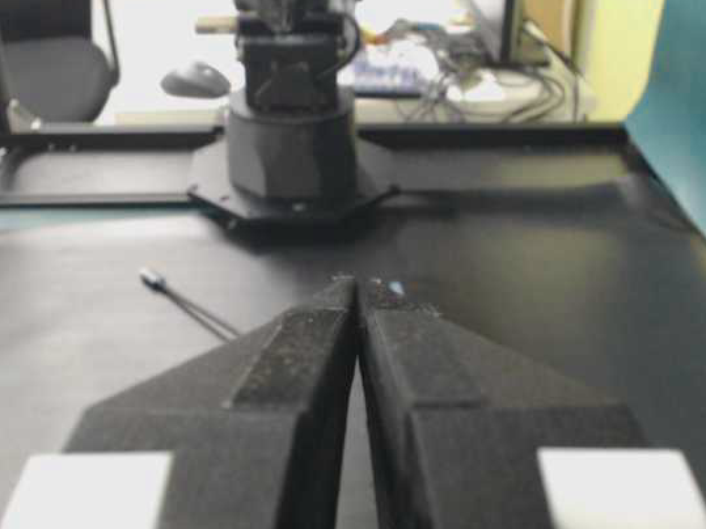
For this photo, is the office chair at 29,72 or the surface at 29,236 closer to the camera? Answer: surface at 29,236
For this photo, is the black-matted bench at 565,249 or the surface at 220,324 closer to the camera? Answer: surface at 220,324
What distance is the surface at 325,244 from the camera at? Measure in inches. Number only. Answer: 28.7
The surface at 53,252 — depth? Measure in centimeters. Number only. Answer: 70.8
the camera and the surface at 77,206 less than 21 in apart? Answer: no
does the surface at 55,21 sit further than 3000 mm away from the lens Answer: no
